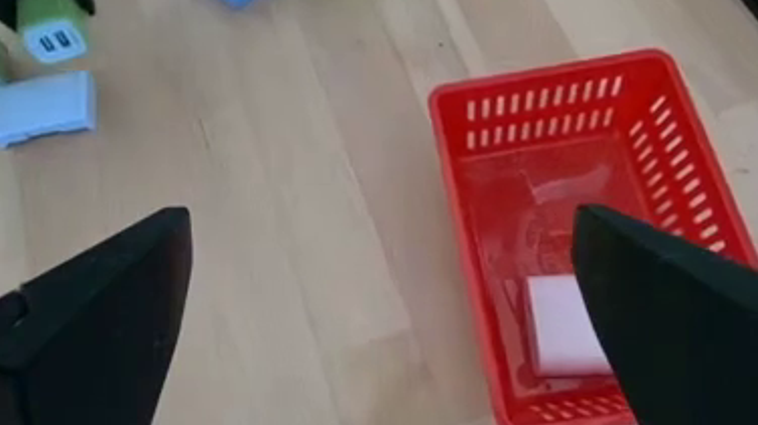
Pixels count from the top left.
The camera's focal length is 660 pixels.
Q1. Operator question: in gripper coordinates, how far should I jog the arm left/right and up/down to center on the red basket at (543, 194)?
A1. right: 9.9 cm, down: 9.6 cm

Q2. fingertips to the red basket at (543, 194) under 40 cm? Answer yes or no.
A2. yes

